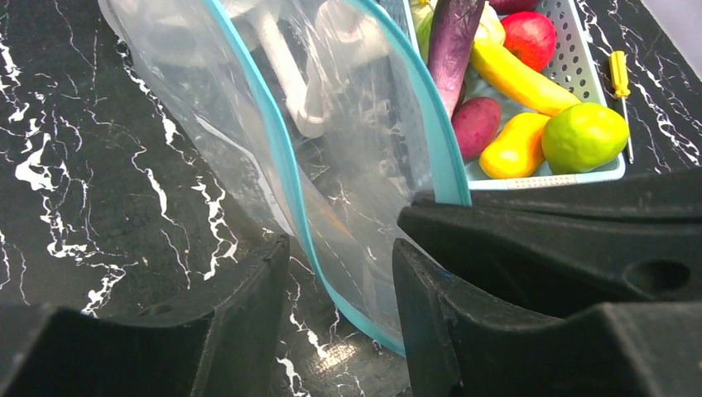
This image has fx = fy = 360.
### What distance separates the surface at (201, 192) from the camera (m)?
Looks like 0.358 metres.

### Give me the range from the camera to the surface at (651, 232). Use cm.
It's about 7.4 centimetres away.

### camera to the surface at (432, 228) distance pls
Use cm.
That's 11.9 centimetres.

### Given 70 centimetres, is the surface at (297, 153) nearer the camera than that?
yep

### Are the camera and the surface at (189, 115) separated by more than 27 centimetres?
yep

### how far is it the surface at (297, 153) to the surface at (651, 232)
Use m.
Somewhere around 0.341 metres.

